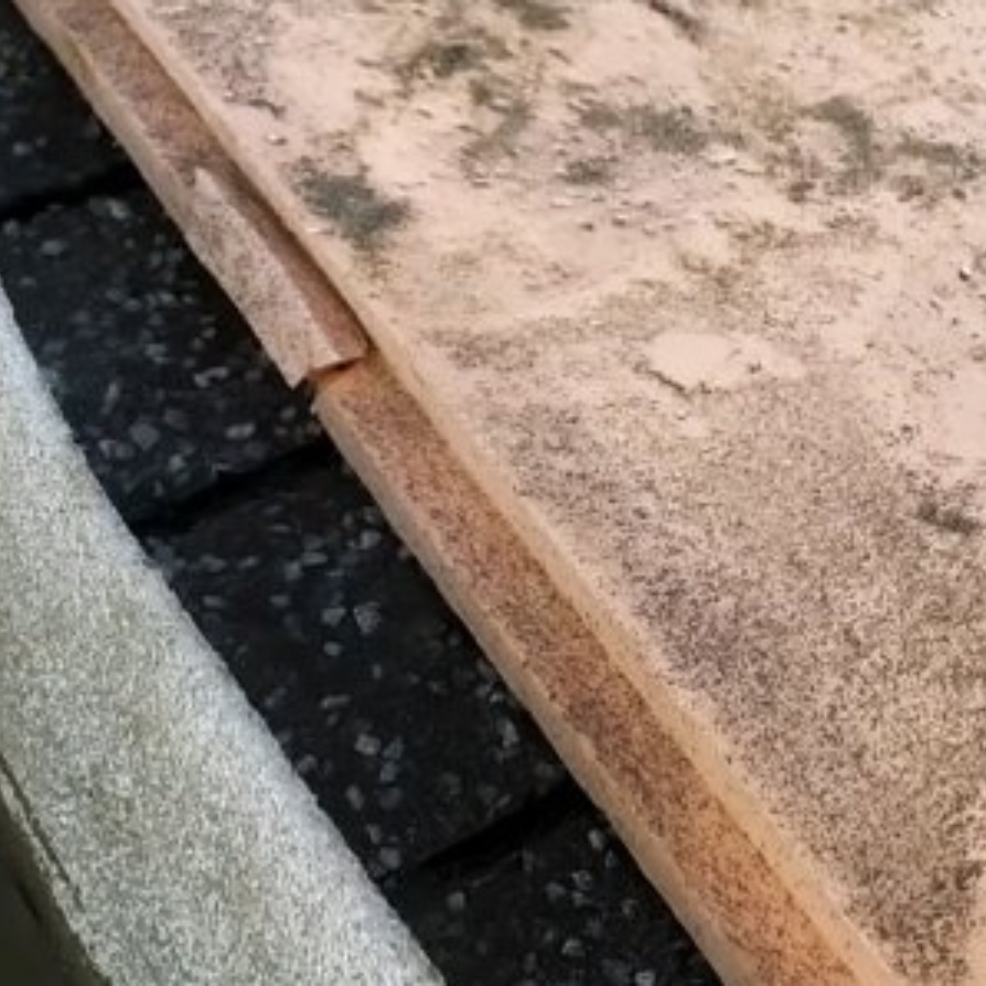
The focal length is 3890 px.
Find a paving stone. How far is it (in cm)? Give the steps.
Position in the image: (358, 666)
Edges: (226, 504), (484, 825)
Apparent size = √((484 - 226)² + (825 - 504)²) = 412 px
Physical size ≈ 9.5 cm
Distance = focal length · physical size / apparent size = 3890 · 9.5 / 412 = 89.7 cm
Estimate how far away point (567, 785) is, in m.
0.884
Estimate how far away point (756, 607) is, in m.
0.888
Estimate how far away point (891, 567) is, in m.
0.902
